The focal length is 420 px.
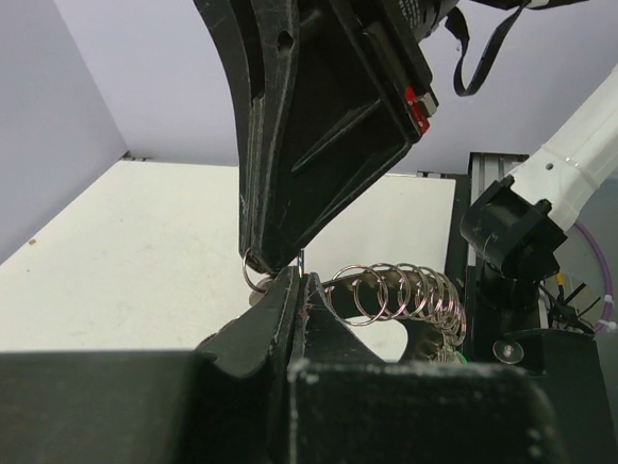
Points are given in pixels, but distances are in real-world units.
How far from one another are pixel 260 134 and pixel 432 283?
87mm

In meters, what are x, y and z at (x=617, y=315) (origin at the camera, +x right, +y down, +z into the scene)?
(0.346, 0.094, 0.460)

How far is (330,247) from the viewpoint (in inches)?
24.13

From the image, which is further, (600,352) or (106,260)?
(106,260)

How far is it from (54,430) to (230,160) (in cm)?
89.6

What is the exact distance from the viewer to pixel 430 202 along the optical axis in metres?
0.66

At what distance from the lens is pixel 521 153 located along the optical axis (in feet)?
2.28

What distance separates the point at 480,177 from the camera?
680mm

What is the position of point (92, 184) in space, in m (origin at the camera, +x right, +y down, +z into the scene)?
(-0.453, -0.099, 0.872)

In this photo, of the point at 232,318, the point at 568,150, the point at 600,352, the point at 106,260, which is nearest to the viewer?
the point at 568,150

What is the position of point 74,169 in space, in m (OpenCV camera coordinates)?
(-0.467, -0.124, 0.834)

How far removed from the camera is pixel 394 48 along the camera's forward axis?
161 millimetres

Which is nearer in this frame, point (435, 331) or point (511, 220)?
point (435, 331)

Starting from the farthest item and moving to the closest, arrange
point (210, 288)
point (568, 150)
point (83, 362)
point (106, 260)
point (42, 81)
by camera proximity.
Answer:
point (42, 81) > point (106, 260) > point (210, 288) > point (568, 150) > point (83, 362)

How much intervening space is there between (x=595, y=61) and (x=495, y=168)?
0.651 feet

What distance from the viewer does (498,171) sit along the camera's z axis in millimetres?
682

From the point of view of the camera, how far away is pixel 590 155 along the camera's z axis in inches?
14.42

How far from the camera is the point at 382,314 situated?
0.517 feet

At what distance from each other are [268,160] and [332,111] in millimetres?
31

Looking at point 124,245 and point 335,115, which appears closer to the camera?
point 335,115

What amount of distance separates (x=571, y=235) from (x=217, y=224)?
1.726ft

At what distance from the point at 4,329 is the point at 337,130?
25.00 inches

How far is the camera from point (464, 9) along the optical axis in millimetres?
574
